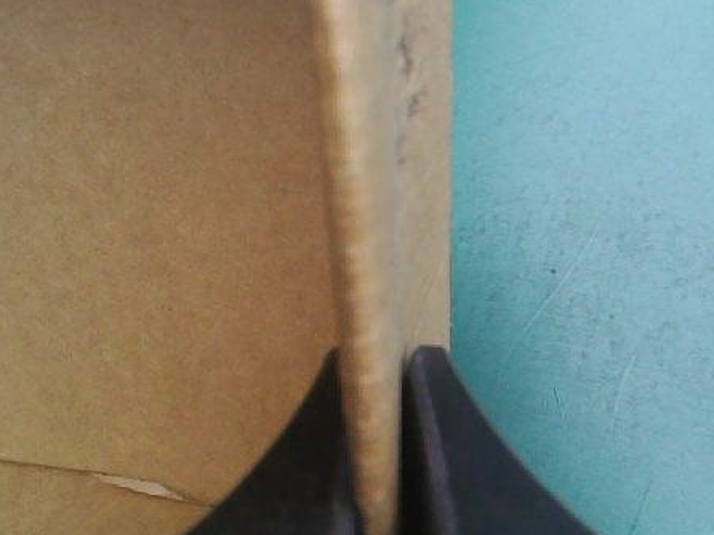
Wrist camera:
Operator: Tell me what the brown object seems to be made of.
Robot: It seems to be made of cardboard.
Operator: The tray at (79,170) is how far from the camera (cm)? Digits only.
Robot: 17.7
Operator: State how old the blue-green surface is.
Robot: I can't tell the age of the blue-green surface from a photo.
Operator: depth of the spot at (669,170)
In cm, please. Digits only.
Robot: 35.7
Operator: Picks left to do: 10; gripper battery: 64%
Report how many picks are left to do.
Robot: 10 picks
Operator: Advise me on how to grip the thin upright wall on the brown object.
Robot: Pinch it gently to avoid crushing it.
